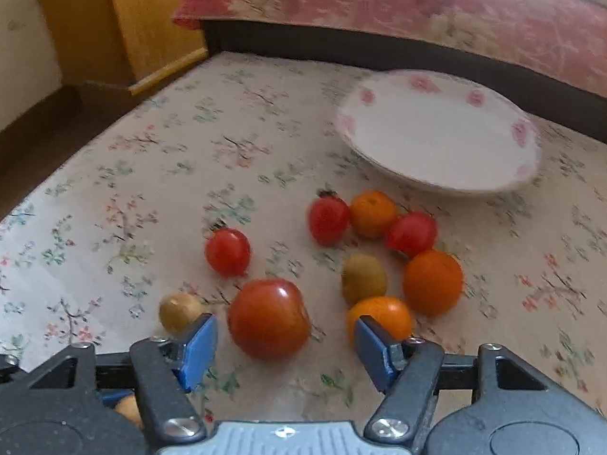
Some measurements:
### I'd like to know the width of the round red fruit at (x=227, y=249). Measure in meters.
About 0.03 meters.

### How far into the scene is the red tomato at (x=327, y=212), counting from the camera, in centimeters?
About 22 centimeters.

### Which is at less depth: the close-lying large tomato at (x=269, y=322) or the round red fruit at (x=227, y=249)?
The close-lying large tomato.

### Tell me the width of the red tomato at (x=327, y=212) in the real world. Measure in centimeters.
About 3 centimeters.

